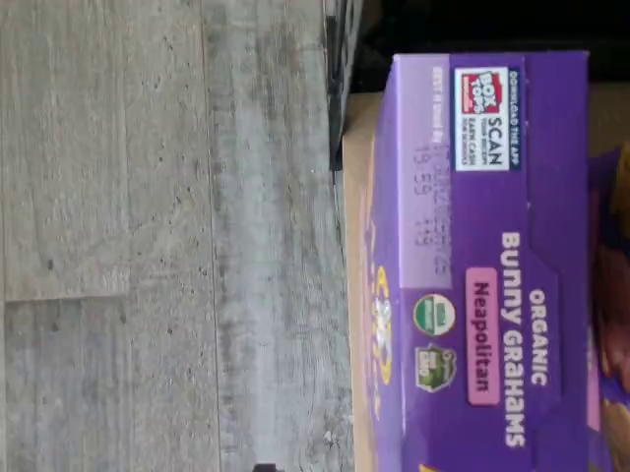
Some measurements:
Q1. Need depth of the point at x=25, y=164 from the camera. I need it in m.
A1. The point at x=25, y=164 sits about 0.413 metres away.

Q2. Need depth of the point at x=453, y=438 from the camera. I need it in m.
A2. The point at x=453, y=438 sits about 0.138 metres away.

Q3. Need depth of the point at x=399, y=245 from the camera. I need it in m.
A3. The point at x=399, y=245 sits about 0.143 metres away.

